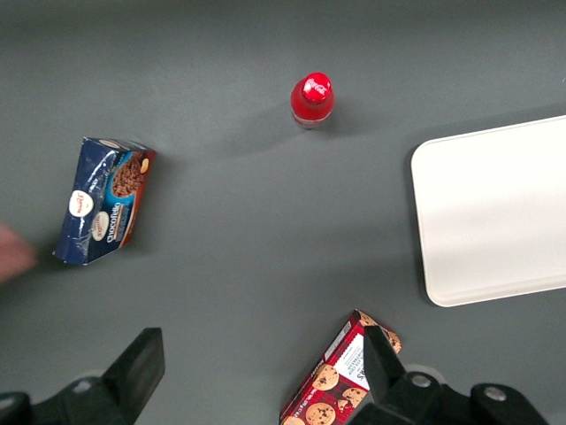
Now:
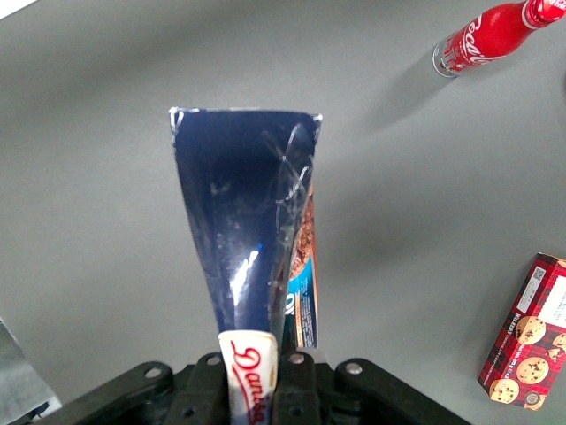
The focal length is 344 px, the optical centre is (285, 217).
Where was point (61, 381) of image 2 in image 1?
out of view
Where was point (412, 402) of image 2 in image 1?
on the gripper
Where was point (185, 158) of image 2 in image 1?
moved
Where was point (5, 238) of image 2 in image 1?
out of view
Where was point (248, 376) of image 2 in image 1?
moved
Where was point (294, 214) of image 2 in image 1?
moved
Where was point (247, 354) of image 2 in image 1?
moved
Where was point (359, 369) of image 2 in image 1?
on the gripper
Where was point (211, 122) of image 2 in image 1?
moved
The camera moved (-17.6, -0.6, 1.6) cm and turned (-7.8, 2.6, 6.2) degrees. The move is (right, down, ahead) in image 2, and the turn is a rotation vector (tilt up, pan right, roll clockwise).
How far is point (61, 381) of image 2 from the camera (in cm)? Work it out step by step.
In image 1: out of view, so can't triangulate
Estimated depth: about 55.8 cm
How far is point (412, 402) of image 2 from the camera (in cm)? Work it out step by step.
In image 1: it moves with the camera, so can't triangulate
Estimated depth: about 9.1 cm
